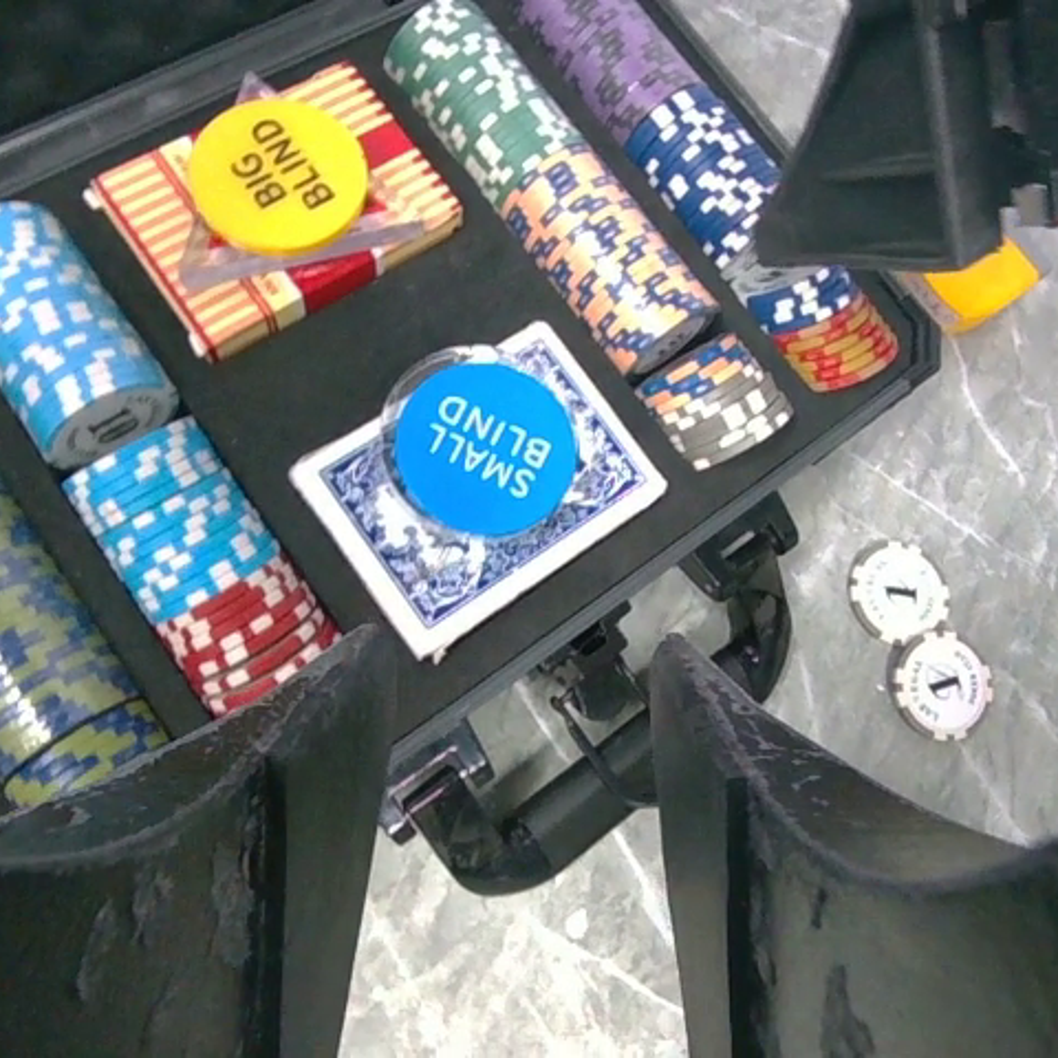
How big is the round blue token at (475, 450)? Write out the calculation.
Real size ~ 5.0 cm
Opposite edges: (393, 450), (576, 450)
Size in pixels = 576 - 393 = 183 px
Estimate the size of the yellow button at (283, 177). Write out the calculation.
Real size ~ 5.0 cm
Opposite edges: (188, 164), (367, 190)
Size in pixels = sqrt((367 - 188)**2 + (190 - 164)**2) = 181 px
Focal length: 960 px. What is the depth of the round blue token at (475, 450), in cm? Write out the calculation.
Distance = focal length * real size / size in pixels = 960 * 5.0 / 183 = 26.2 cm
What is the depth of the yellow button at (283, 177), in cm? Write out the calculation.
Distance = focal length * real size / size in pixels = 960 * 5.0 / 181 = 26.5 cm
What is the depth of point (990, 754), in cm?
34.7
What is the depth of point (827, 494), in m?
0.36
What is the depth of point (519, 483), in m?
0.26
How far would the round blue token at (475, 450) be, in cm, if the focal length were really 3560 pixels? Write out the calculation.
Distance = focal length * real size / size in pixels = 3560 * 5.0 / 183 = 97.3 cm
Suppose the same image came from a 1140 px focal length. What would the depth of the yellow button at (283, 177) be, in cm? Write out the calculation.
Distance = focal length * real size / size in pixels = 1140 * 5.0 / 181 = 31.5 cm
